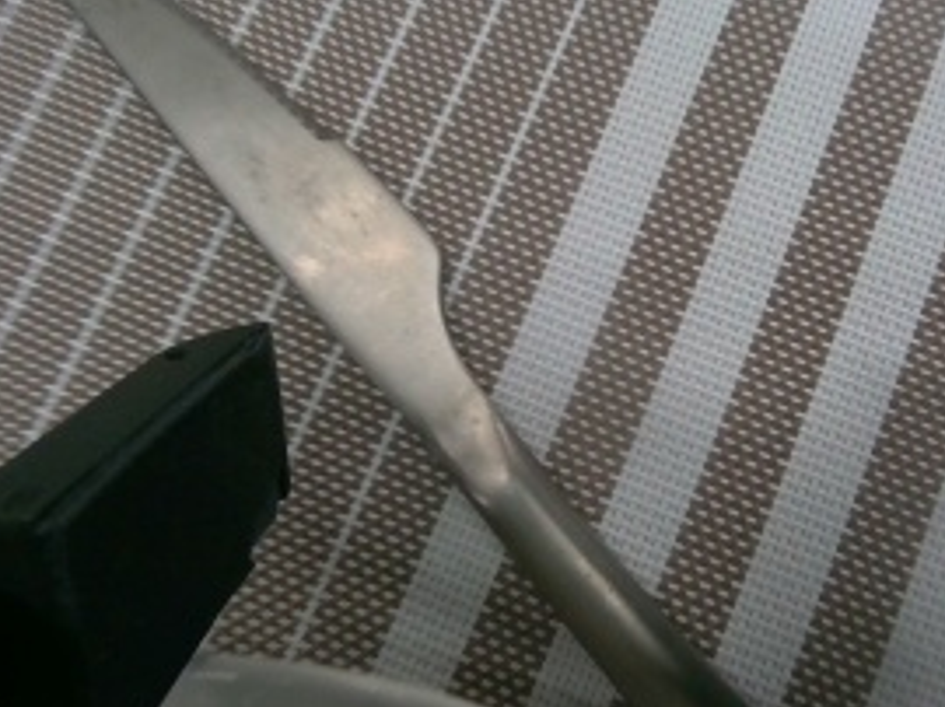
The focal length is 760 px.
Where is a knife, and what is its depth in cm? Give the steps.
Position in the image: (348, 243)
Edge pixels: (344, 343), (439, 266)
Size in pixels = √((439 − 344)² + (343 − 266)²) = 122 px
Physical size ≈ 1.9 cm
Depth = focal length × physical size / size in pixels = 760 × 1.9 / 122 = 11.8 cm
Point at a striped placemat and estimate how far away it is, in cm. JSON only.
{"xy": [803, 134], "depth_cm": 12.2}
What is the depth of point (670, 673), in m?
0.108
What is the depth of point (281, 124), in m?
0.124
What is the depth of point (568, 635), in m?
0.111
